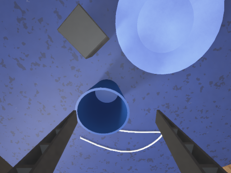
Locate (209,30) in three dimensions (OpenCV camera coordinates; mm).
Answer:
(149, -88, 180)

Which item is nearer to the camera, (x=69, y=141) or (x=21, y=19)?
(x=21, y=19)

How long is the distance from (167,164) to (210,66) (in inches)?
10.14

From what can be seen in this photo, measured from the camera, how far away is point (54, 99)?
0.774ft

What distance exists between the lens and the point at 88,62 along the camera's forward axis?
0.693 ft

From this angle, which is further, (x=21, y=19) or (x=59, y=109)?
(x=59, y=109)

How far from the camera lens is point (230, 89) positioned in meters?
0.227

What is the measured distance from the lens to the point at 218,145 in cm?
27.4

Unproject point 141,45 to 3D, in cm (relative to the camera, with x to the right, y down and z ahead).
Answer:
(4.5, -7.1, 19.5)

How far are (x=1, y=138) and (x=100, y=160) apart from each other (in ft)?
0.795

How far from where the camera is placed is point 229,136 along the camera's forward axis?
0.868 ft

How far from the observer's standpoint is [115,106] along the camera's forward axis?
211 mm

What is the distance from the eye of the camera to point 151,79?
0.221 metres

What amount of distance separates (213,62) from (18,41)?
1.154 feet

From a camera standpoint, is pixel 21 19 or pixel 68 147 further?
pixel 68 147

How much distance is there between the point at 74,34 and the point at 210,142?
14.41 inches

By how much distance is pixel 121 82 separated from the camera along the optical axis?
223 millimetres
